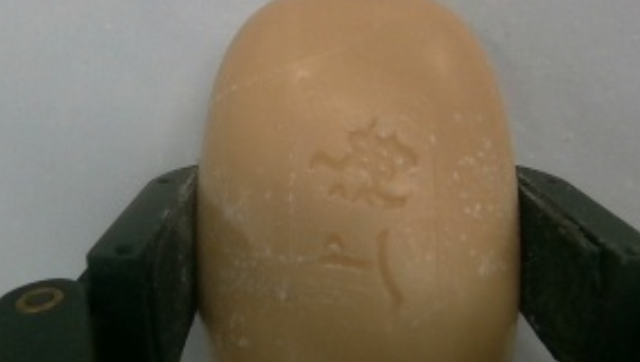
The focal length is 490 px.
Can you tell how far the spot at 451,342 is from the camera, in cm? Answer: Its depth is about 6.9 cm.
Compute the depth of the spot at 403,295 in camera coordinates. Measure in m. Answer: 0.068 m or so.
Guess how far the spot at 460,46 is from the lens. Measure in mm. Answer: It's about 79 mm away.
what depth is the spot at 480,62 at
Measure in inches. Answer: I'd estimate 3.2 in.
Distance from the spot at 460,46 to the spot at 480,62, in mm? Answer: I get 5 mm.
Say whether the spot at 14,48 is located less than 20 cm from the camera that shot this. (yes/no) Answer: Yes.
